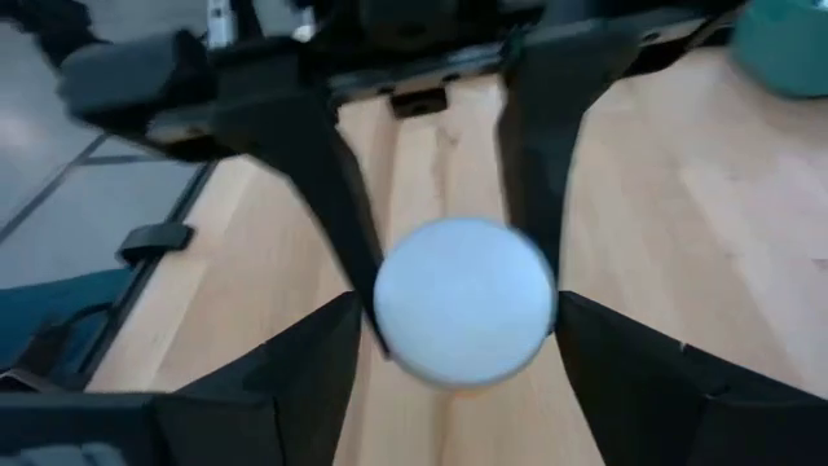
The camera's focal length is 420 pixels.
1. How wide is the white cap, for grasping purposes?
4.5 cm
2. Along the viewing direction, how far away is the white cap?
10.5 cm
